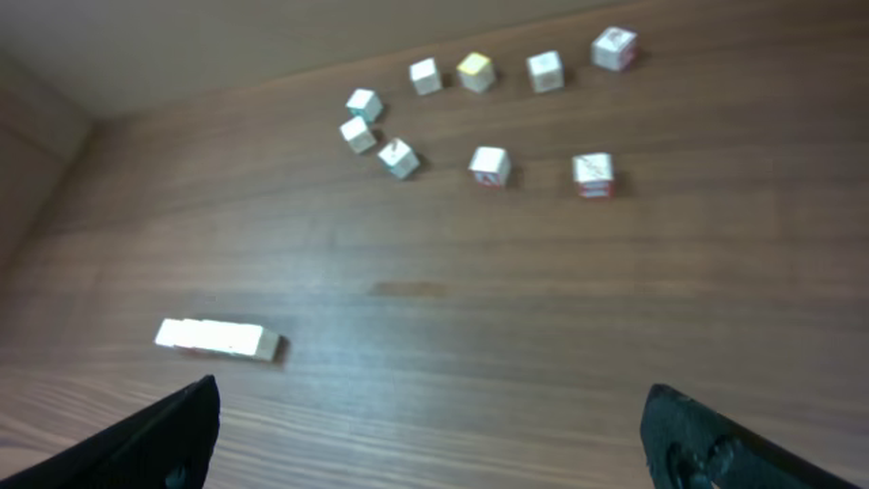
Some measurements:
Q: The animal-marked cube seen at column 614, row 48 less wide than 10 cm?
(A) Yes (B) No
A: (A) Yes
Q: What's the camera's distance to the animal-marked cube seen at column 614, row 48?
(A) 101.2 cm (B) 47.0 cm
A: (B) 47.0 cm
